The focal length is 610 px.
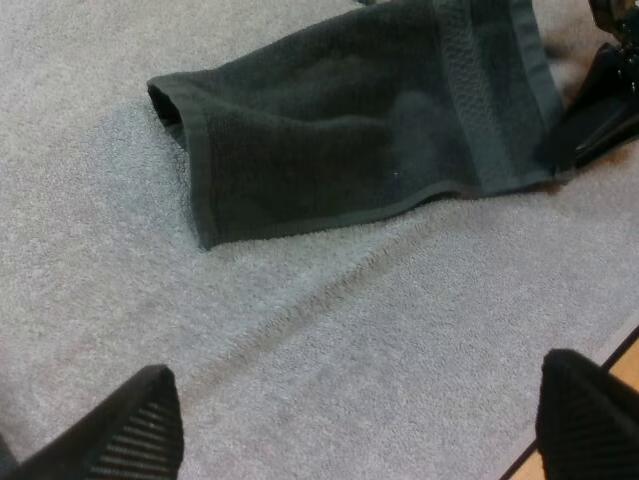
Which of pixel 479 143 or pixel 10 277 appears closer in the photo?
pixel 10 277

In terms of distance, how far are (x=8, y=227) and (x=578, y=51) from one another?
1.453ft

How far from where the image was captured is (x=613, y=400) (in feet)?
0.26

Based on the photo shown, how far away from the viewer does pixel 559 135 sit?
1.384 feet

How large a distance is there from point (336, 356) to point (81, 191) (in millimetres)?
192

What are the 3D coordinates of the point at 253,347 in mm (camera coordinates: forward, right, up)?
(356, -46, -56)

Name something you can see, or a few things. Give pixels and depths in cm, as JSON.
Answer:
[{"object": "spread towel", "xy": [369, 120], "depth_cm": 41.9}]

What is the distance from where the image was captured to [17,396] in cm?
32.9

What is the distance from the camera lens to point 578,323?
0.39 m

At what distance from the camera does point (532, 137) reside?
0.43m

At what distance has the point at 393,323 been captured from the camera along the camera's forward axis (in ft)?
1.23

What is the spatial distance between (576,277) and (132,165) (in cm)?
30.1

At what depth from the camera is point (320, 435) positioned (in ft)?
1.11

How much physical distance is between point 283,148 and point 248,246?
0.214 ft

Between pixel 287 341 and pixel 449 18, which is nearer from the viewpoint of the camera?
pixel 287 341

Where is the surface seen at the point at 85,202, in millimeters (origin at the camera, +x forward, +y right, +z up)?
(385, -155, 30)

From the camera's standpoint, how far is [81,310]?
35.4 centimetres
